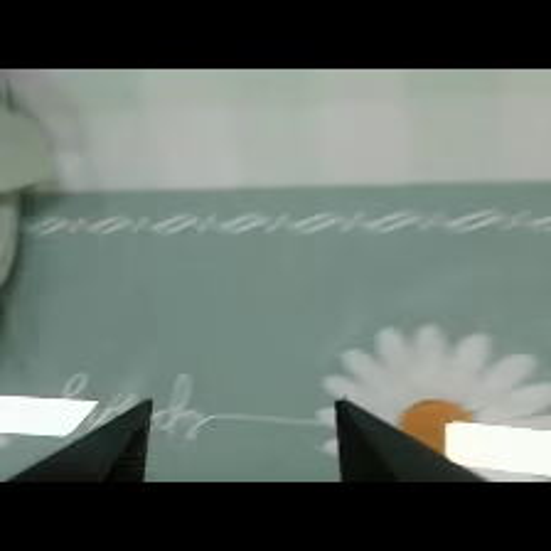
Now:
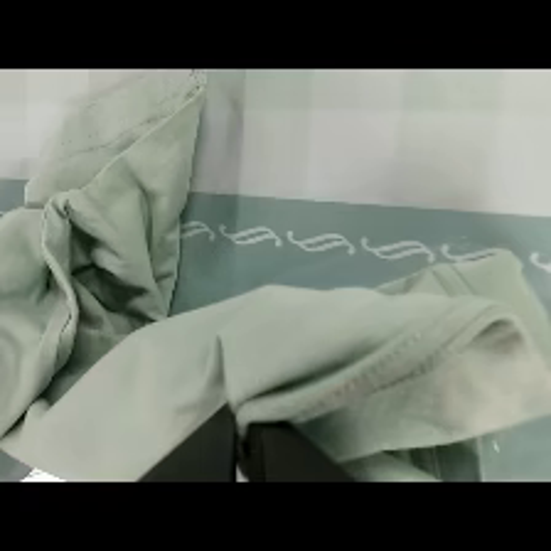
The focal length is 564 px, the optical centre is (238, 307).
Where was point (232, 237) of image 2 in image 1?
out of view
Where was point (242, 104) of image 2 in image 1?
out of view
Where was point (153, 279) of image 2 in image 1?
out of view
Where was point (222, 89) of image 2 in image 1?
out of view
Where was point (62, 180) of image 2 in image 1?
out of view
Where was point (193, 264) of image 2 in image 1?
out of view
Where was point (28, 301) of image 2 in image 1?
out of view
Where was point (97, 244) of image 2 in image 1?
out of view
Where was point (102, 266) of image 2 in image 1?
out of view
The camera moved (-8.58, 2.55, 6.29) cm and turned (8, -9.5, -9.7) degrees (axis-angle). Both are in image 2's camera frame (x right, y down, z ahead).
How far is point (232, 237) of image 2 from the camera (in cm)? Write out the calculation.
Match in image 1: out of view, so can't triangulate
Depth: about 28.0 cm
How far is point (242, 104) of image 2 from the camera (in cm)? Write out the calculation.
Match in image 1: out of view, so can't triangulate
Depth: about 26.8 cm
